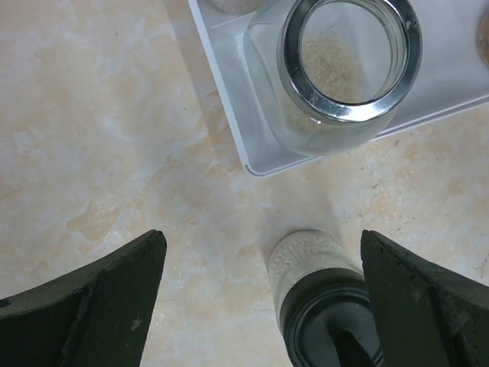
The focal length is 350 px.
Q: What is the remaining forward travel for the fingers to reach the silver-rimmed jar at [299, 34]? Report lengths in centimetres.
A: 7.8
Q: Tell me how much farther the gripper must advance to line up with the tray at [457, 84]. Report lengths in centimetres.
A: 16.4
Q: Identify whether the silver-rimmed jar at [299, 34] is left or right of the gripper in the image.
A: right
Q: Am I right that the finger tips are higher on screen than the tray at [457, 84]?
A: no
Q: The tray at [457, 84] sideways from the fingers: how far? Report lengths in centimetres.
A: right by 15.5
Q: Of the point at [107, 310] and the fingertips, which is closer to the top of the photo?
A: the fingertips
